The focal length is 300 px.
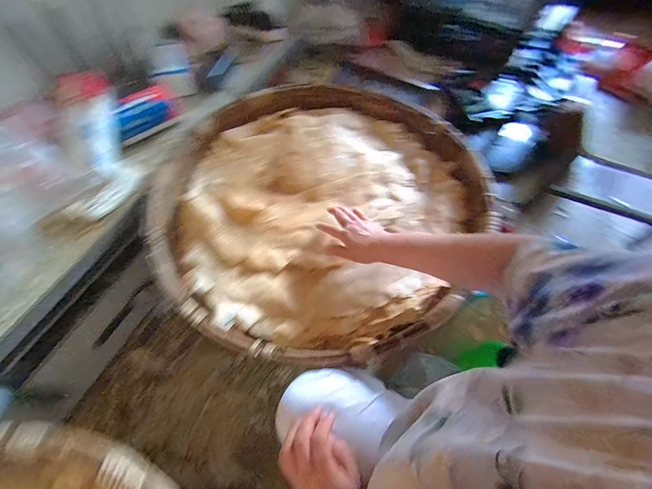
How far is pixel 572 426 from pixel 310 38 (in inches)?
67.48

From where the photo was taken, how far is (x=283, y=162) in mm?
736

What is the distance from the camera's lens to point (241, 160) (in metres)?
0.75

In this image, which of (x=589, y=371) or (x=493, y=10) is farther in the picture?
(x=493, y=10)

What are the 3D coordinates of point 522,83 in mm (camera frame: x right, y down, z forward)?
(872, -714, 1320)

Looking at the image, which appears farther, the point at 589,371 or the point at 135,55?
the point at 135,55

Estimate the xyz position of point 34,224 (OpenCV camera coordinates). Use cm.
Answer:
(-56.6, -3.8, 57.6)

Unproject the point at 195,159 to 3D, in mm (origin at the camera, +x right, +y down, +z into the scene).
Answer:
(-324, -211, 740)

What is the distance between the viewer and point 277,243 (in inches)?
24.51

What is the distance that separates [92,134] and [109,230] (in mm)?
206

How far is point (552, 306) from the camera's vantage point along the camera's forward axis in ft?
0.87

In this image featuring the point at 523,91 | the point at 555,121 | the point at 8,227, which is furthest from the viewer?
the point at 523,91

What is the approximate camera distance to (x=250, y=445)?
0.78 meters

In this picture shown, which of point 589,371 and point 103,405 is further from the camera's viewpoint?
point 103,405

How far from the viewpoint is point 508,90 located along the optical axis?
1.28 meters

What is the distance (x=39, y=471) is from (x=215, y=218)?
1.523 feet

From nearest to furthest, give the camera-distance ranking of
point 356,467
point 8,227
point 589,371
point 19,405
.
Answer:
1. point 589,371
2. point 356,467
3. point 8,227
4. point 19,405

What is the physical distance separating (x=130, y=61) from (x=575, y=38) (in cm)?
121.0

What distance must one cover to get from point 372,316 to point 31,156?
721 millimetres

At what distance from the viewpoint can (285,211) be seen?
2.208ft

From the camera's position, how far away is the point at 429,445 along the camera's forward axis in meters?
0.28

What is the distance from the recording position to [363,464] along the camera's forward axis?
0.38 m

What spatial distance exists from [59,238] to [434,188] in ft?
2.65
